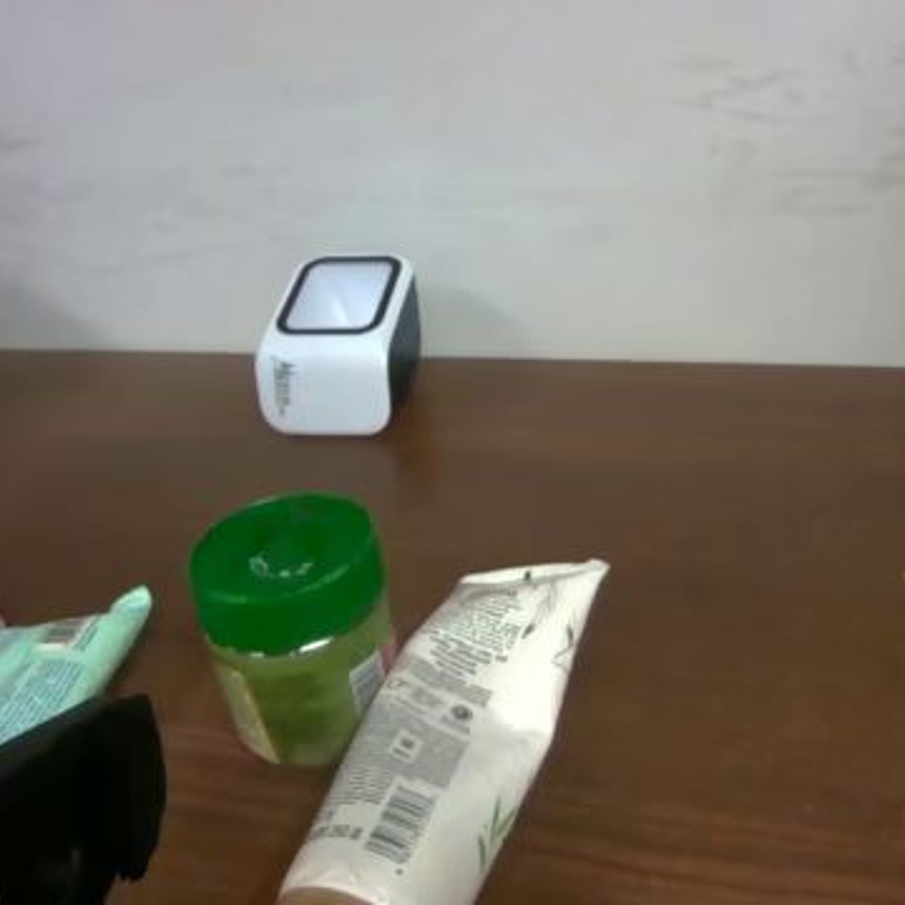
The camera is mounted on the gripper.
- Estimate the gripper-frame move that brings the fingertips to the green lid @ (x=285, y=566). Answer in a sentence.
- Move the gripper 3.5 inches left, 3.2 inches down and 6.5 inches forward.
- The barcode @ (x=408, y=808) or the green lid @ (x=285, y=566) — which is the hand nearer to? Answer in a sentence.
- If you compare the barcode @ (x=408, y=808) and the green lid @ (x=285, y=566), the one nearest the gripper jaws is the barcode.
